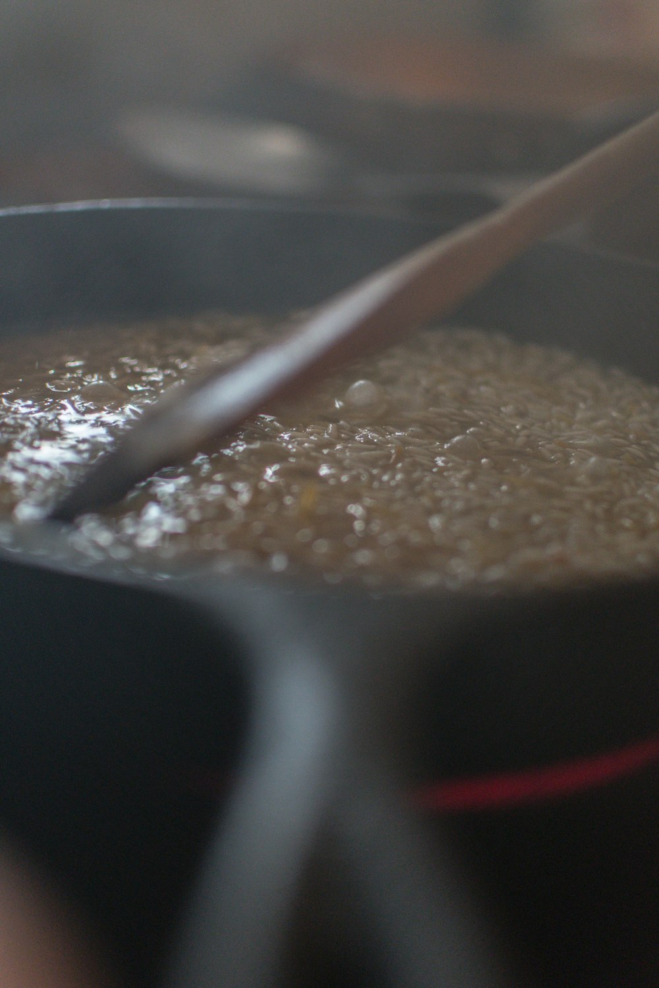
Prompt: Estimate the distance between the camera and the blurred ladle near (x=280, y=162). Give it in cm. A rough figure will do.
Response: Roughly 72 centimeters from the viewpoint.

